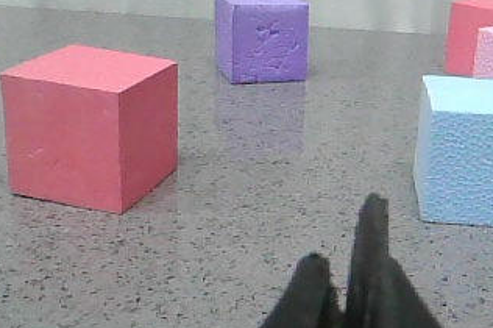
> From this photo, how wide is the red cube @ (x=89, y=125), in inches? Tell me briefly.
The estimated width of the red cube @ (x=89, y=125) is 3.2 in.
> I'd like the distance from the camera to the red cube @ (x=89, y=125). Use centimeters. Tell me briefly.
Along the camera's viewing axis, the red cube @ (x=89, y=125) is 35.0 cm out.
